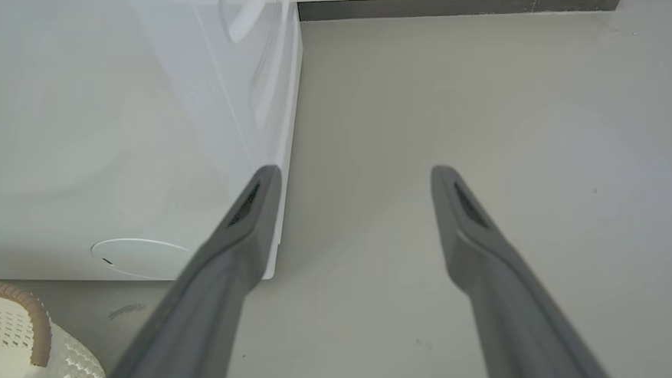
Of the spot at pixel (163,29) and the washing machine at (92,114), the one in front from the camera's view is the spot at pixel (163,29).
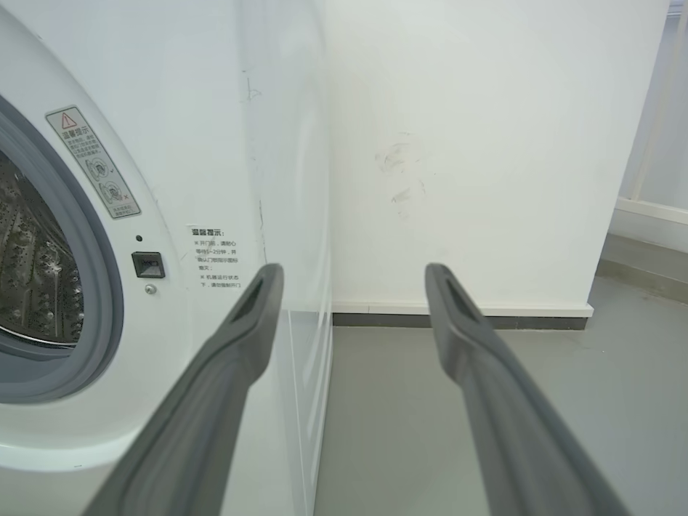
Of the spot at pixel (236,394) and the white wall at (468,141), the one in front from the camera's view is the spot at pixel (236,394).
